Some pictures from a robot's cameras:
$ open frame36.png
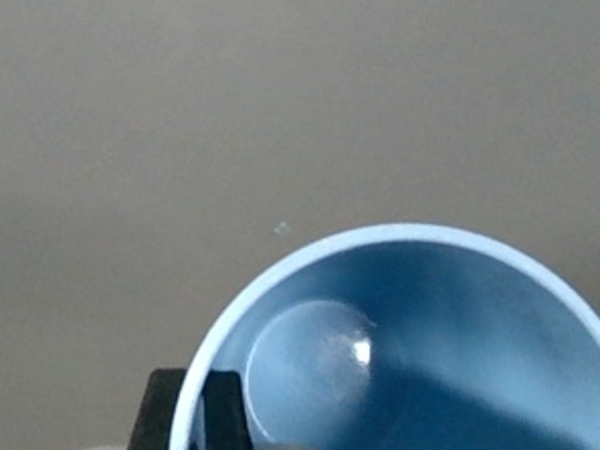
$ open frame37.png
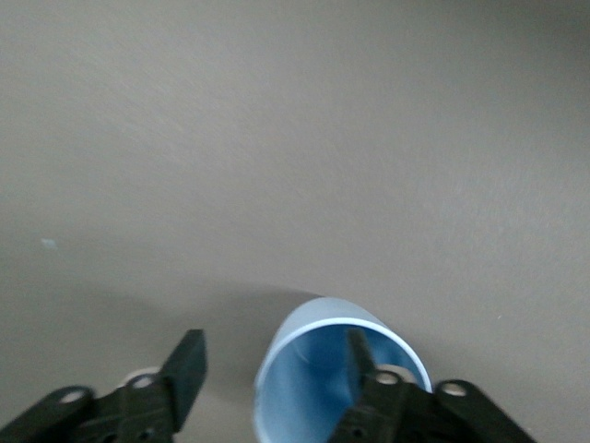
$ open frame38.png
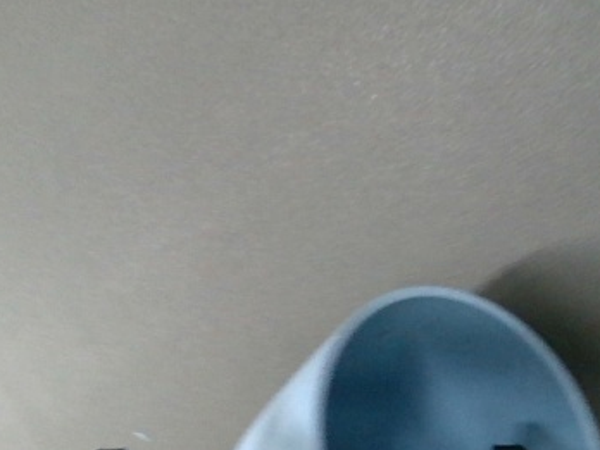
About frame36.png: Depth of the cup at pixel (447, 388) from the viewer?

205 mm.

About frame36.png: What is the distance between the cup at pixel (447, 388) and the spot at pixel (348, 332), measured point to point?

39 mm.

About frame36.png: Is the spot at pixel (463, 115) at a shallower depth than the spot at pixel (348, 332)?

No.

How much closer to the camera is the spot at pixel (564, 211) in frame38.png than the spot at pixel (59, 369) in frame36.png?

450 mm.

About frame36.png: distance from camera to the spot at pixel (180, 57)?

538 mm.

